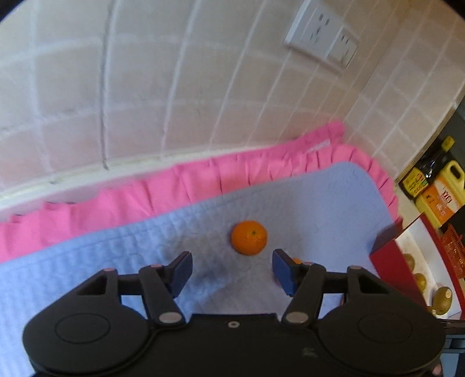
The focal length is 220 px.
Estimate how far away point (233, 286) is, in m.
0.221
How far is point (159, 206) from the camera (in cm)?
24.2
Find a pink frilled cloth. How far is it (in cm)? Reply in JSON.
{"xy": [180, 188], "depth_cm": 26.3}
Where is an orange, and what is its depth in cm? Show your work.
Location: (249, 237)
Endpoints: (230, 238), (267, 238)
Apparent size = 267 - 230 = 37 px
Physical size ≈ 4.2 cm
Distance from the camera = focal length · physical size / apparent size = 220 · 4.2 / 37 = 25.0 cm
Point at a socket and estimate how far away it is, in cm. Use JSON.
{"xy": [323, 38], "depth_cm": 22.2}
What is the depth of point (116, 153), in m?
0.229
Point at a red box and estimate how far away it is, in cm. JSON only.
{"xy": [389, 261], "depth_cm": 28.3}
